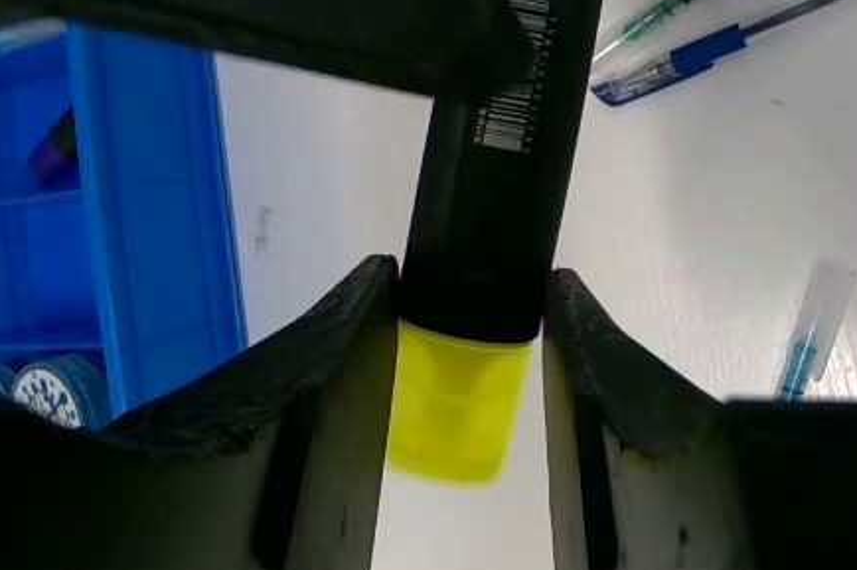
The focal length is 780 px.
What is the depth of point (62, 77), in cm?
48.9
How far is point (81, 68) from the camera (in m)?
0.359
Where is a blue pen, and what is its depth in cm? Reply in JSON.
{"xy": [692, 60], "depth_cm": 31.3}
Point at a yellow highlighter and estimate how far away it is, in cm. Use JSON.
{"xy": [498, 154], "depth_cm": 13.4}
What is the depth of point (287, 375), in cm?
9.0
